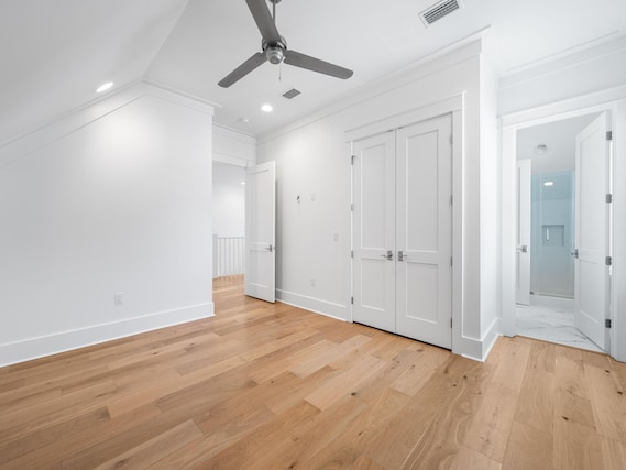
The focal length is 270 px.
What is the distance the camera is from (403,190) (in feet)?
9.84

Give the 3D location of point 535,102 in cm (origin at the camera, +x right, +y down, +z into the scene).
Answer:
(237, -140, 282)

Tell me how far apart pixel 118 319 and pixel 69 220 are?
3.84 ft

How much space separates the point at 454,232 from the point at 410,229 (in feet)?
1.53

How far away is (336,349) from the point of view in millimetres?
2724

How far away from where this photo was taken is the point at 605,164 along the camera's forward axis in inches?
101

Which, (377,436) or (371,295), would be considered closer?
(377,436)

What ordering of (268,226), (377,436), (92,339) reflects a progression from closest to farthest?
(377,436) < (92,339) < (268,226)

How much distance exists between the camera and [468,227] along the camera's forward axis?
8.39 feet

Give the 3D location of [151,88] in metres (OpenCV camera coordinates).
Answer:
(-1.96, -1.78, 3.31)

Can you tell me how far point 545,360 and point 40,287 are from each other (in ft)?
15.8

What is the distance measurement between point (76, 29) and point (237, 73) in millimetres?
978

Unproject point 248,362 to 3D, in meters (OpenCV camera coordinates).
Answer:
(-0.59, 1.16, 2.46)

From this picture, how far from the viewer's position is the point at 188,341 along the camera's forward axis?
2.95 metres

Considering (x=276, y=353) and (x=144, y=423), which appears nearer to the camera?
(x=144, y=423)

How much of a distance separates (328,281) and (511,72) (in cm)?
328

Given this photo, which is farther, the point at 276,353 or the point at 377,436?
the point at 276,353

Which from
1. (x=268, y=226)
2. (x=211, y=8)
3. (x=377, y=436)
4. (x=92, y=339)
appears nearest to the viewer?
(x=377, y=436)

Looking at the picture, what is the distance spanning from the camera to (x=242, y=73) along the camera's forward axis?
7.19ft

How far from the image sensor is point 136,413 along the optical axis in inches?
70.6

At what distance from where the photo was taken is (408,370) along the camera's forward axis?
2298 mm

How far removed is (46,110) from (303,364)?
10.5 ft

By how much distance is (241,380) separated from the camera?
217 cm
